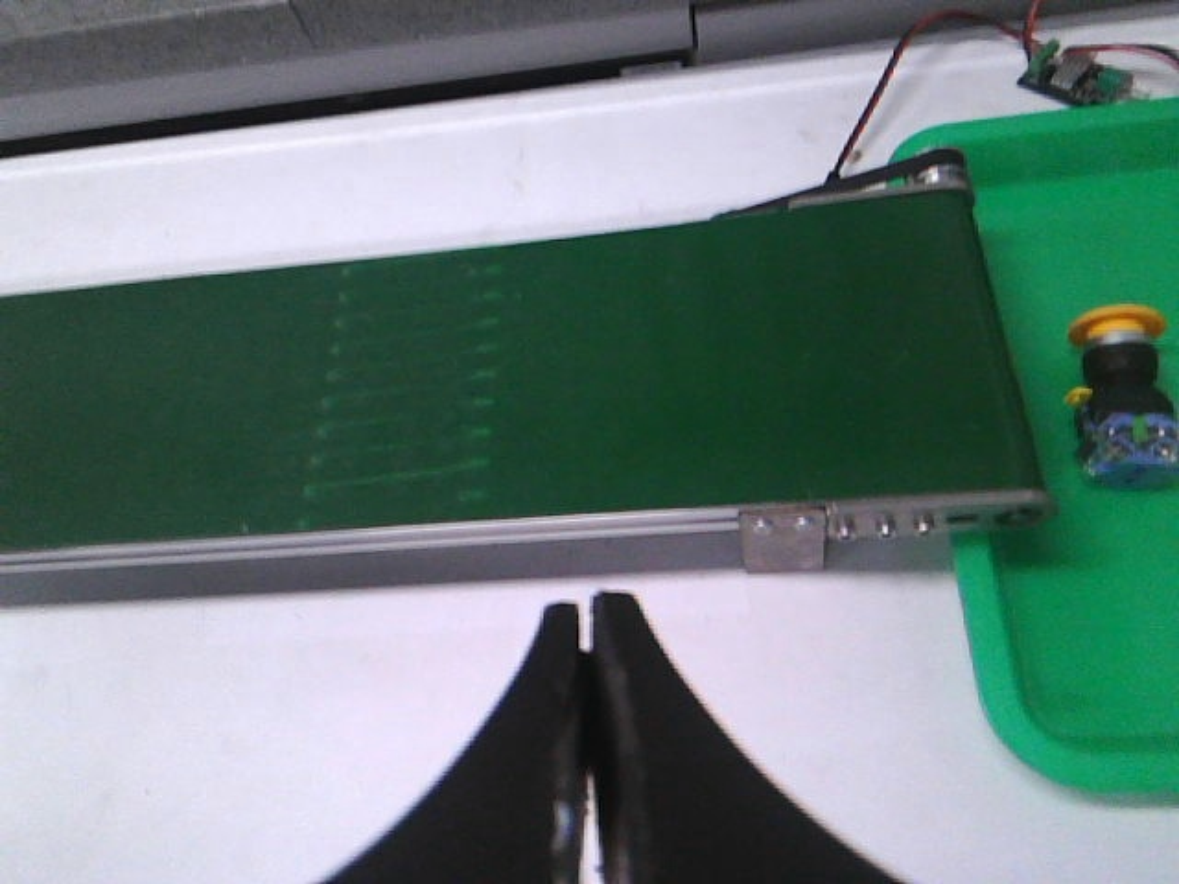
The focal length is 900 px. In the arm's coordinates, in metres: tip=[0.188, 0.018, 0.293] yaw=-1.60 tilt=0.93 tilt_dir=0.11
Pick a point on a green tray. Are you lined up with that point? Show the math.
Green tray: at (1071, 599)
Spot straight below the gripper: (739, 881)
Gap right in the image ~ 0.143 m
Gap up in the image ~ 0.098 m
Image right, in the arm's axes = (cos(yaw), sin(yaw)) = (cos(-1.60), sin(-1.60)) = (-0.029, -1.000)
Image up, in the arm's axes = (-sin(yaw), cos(yaw)) = (1.000, -0.029)
Move = gap right * image right + gap up * image up = 0.143 * (-0.029, -1.000) + 0.098 * (1.000, -0.029) = (0.094, -0.146) m
New position = tip + move = (0.188, 0.018) + (0.094, -0.146) = (0.282, -0.128) m
Distance to move = sqrt(0.094**2 + (-0.146)**2) = 0.174 m
Lined up (within 0.02 m)? 0.174 >= 0.02, so no
